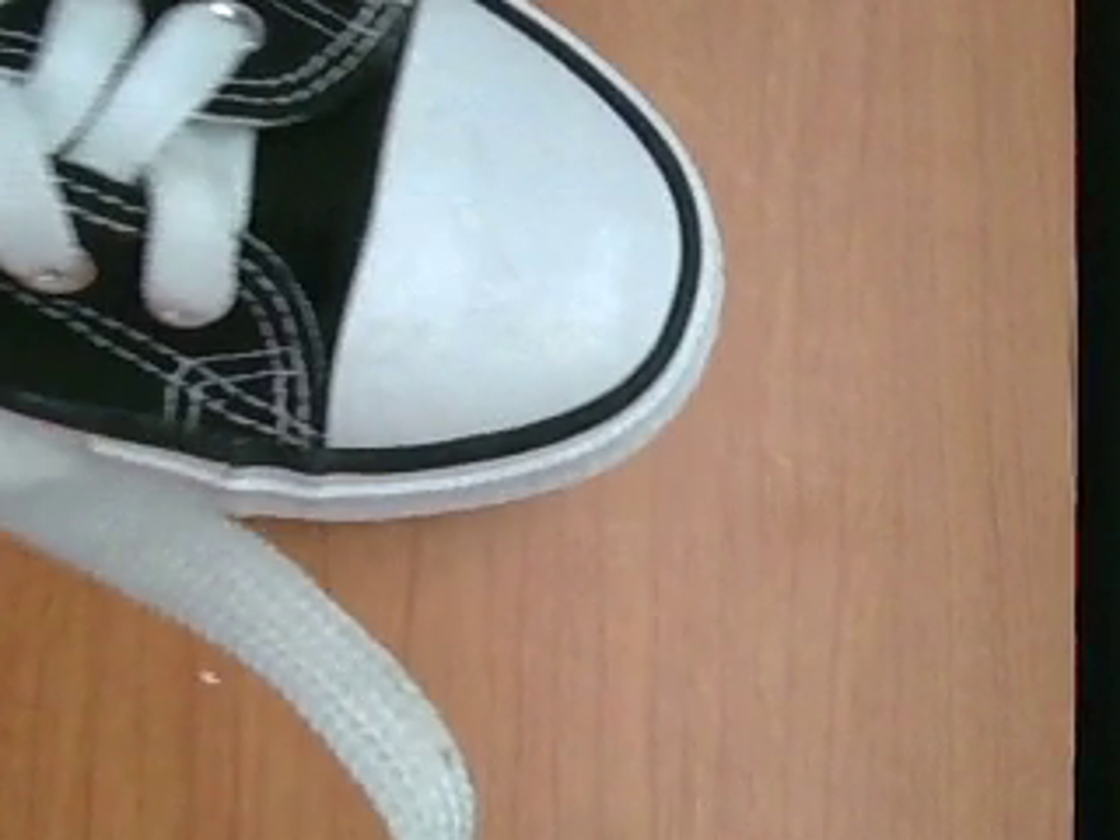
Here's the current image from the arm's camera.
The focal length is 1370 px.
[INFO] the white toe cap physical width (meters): 0.045
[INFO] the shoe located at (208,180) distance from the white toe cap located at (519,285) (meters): 0.043
